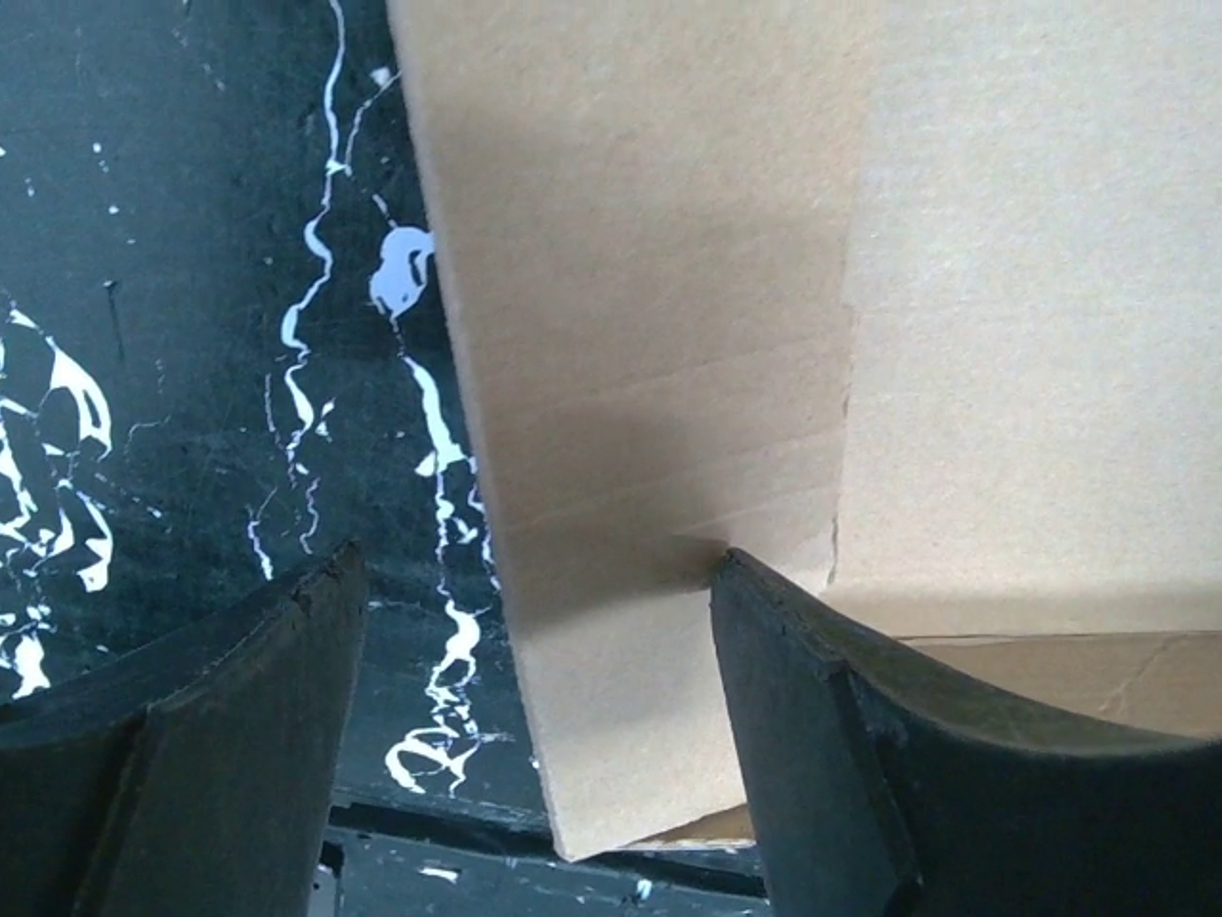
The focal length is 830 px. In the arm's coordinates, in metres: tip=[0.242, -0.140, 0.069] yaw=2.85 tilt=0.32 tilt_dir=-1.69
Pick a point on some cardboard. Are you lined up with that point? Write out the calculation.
Cardboard: pixel (982, 224)
Where the gripper would land: (535, 564)
Gap right in the picture ≈ 0.083 m
Gap up in the picture ≈ 0.050 m
Picture right, in the arm's axes = (cos(yaw), sin(yaw)) = (cos(2.85), sin(2.85)) = (-0.958, 0.287)
Picture up, in the arm's axes = (-sin(yaw), cos(yaw)) = (-0.287, -0.958)
Move = gap right × picture right + gap up × picture up = 0.083 × (-0.958, 0.287) + 0.050 × (-0.287, -0.958) = (-0.094, -0.024) m
Target = tip + move = (0.242, -0.140) + (-0.094, -0.024) = (0.148, -0.164) m
Distance to move = √((-0.094)² + (-0.024)²) = 0.097 m
Lined up (within 0.02 m)? 0.097 ≥ 0.02, so no
